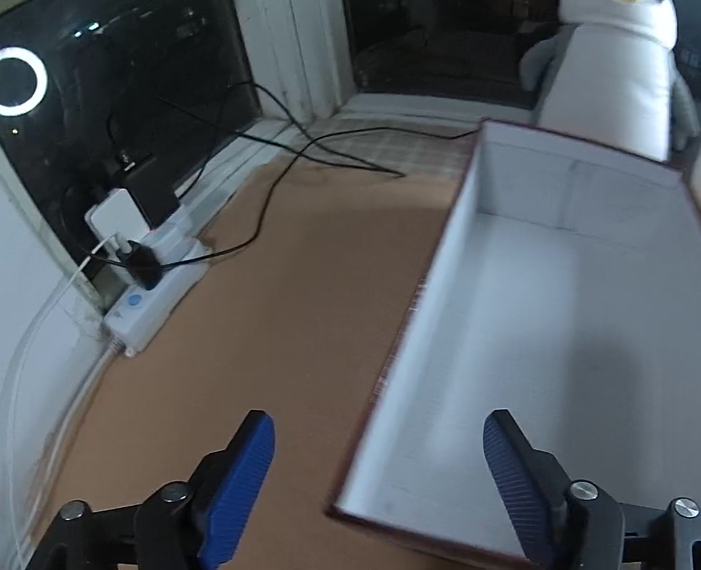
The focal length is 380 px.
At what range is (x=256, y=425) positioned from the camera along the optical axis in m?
0.10

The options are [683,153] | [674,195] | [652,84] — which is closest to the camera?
[674,195]

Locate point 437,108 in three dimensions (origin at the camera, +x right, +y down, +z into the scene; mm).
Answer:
(125, -266, 511)

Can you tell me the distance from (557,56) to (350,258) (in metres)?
0.32

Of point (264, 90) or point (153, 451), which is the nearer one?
point (153, 451)

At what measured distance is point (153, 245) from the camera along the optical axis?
0.32 m

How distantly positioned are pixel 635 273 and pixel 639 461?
180mm

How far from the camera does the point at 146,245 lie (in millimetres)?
318

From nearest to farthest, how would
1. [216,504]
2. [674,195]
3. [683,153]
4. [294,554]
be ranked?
1. [216,504]
2. [294,554]
3. [674,195]
4. [683,153]

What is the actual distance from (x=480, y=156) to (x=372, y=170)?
0.531 feet

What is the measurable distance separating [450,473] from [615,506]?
0.16m

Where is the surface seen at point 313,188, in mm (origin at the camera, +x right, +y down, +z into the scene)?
(-44, -113, 430)

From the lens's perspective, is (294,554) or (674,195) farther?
(674,195)

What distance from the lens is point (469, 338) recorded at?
264mm

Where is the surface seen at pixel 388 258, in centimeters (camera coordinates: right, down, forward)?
(3.3, -2.3, 33.3)

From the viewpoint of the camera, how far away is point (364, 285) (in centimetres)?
31.8

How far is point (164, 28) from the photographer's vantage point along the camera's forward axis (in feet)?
1.11

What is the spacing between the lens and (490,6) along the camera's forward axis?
382 millimetres

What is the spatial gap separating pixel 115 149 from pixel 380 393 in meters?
0.33

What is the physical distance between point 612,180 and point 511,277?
0.13 meters

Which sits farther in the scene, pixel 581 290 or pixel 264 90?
pixel 264 90

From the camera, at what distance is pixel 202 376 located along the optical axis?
0.28 metres

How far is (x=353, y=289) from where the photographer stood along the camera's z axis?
12.44 inches
